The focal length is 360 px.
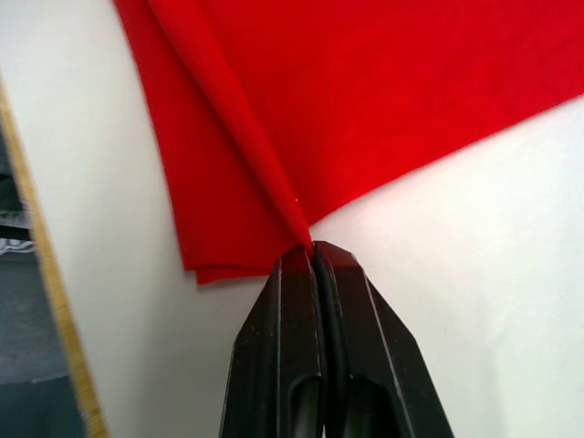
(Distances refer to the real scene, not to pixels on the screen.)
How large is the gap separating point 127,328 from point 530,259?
0.393 feet

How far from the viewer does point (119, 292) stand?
0.112 m

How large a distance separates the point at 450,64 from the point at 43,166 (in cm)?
15.2

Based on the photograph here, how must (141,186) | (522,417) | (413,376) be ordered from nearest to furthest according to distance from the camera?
(413,376), (522,417), (141,186)

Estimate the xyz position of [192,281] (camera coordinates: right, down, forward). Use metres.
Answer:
(-0.030, 0.020, 0.107)

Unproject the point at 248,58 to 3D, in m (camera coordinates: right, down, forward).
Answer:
(-0.016, -0.056, 0.127)

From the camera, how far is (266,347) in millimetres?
60

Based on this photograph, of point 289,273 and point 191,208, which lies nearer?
point 289,273

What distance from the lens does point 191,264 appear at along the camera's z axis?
0.108 metres

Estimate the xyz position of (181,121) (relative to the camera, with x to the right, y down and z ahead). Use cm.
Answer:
(-3.9, -3.4, 12.7)

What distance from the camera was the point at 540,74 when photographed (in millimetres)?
117

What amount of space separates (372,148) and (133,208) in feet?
0.264

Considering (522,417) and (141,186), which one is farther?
(141,186)

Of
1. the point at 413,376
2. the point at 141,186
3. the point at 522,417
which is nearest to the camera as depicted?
the point at 413,376

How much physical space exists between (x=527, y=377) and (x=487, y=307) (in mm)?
19

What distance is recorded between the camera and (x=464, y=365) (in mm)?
94

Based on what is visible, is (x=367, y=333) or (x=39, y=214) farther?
(x=39, y=214)

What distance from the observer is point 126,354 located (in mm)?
104

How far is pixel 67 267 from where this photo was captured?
116 millimetres

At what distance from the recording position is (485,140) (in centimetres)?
11.3

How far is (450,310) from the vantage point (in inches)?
3.89

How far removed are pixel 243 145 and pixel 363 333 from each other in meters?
0.075

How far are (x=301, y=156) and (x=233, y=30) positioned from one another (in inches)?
2.34
